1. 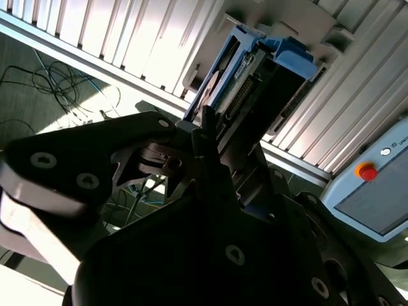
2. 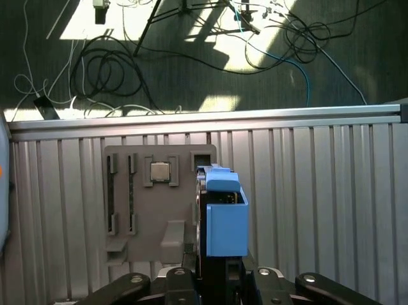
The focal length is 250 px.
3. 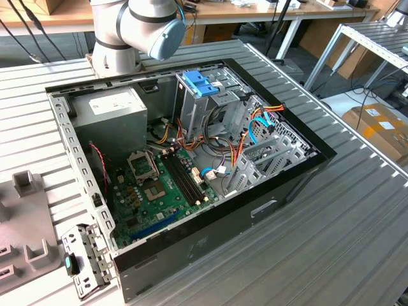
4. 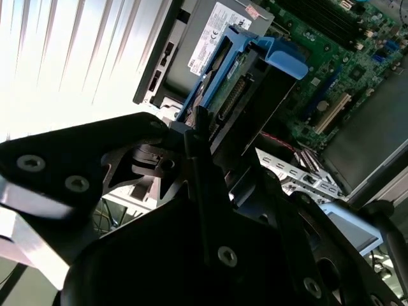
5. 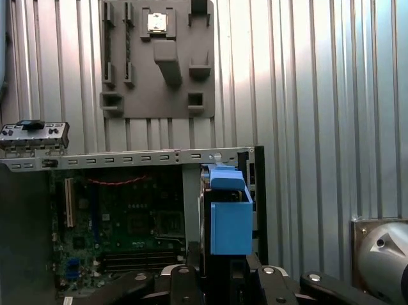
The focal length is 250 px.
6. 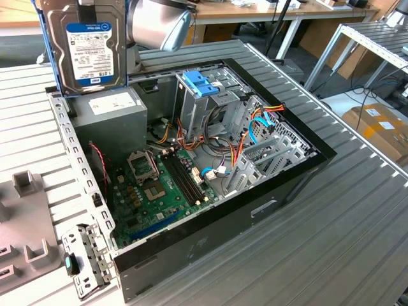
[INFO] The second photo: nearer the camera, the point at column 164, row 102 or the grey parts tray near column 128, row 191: The grey parts tray near column 128, row 191
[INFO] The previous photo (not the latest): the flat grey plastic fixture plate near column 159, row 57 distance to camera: 330 millimeters
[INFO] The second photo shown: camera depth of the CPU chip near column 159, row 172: 456 millimeters
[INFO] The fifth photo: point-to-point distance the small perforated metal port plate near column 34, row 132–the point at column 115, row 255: 251 millimeters
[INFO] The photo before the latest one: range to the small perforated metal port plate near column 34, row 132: 340 millimeters
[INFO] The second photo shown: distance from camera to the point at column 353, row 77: 1344 millimeters
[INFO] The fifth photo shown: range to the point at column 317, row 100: 482 millimeters
